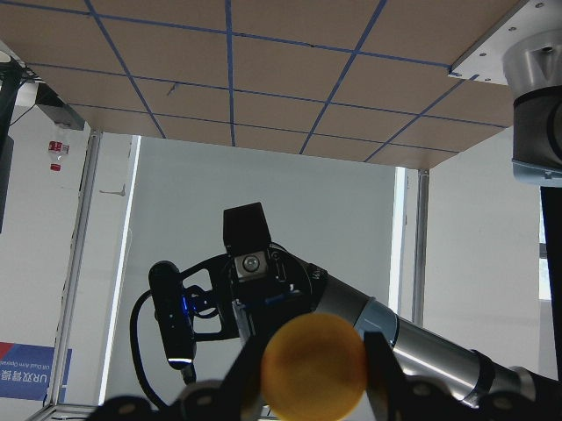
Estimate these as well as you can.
Checking: how far is the surface at column 411, row 62 from my camera right now?
=> 0.793 m.
Depth to the surface at column 415, row 72, please.
=> 0.829 m.
Estimate the distance between the camera and the surface at column 30, row 223.
=> 2.430 m.
Which is closer to where the photo was taken from, the surface at column 291, row 107 or the surface at column 42, row 261?
=> The surface at column 291, row 107.
the depth at the surface at column 462, row 146?
=> 1.252 m.
Distance of the surface at column 262, row 117 from camera < 0.8 m?
=> No.
